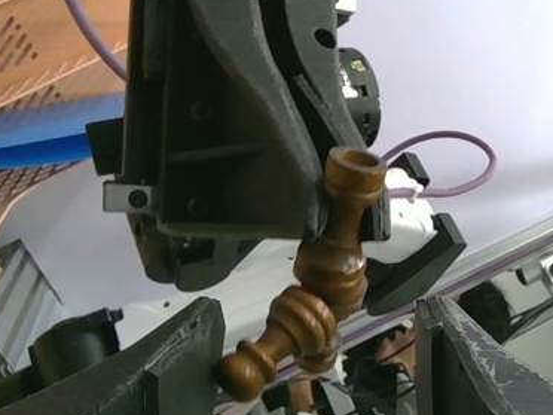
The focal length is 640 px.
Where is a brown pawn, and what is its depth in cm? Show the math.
Pixel: (301, 330)
Opposite edges: (229, 394), (321, 301)
Size in pixels = sqrt((321 - 229)^2 + (394 - 301)^2) = 131 px
Actual size ≈ 2.8 cm
Depth = focal length * actual size / size in pixels = 640 * 2.8 / 131 = 13.7 cm
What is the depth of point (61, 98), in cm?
70.1
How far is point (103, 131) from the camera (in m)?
0.299
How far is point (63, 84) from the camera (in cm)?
70.0
